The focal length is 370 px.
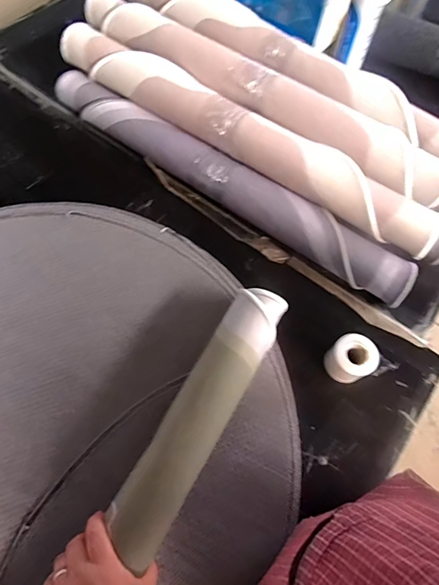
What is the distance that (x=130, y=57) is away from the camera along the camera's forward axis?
0.730 metres

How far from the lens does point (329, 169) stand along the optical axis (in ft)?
1.989

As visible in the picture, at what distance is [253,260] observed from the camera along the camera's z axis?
686mm

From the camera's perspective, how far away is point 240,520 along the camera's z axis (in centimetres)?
49.6

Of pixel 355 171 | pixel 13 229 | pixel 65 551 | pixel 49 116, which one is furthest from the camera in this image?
pixel 49 116

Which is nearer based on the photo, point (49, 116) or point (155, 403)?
point (155, 403)

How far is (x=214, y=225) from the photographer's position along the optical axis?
721mm

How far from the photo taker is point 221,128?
66.4 centimetres

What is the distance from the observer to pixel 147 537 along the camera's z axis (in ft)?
1.416

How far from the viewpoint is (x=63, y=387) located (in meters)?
0.560

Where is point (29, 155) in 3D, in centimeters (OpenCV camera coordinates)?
(-40.1, -28.9, 78.3)

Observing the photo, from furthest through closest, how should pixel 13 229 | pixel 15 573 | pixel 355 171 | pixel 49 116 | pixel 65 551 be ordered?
pixel 49 116 → pixel 13 229 → pixel 355 171 → pixel 15 573 → pixel 65 551

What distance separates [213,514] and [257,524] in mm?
59

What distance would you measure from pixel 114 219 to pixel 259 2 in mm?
676

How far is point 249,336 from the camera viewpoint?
0.516 meters

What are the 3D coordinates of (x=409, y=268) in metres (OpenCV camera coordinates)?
(0.310, -0.039, 0.607)

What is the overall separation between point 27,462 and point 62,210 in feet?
1.421

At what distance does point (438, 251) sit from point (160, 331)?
1.609ft

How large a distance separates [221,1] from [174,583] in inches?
39.90

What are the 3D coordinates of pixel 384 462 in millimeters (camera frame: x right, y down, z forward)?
(245, 252, 553)

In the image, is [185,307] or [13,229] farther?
[13,229]

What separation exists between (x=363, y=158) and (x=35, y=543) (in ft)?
2.462
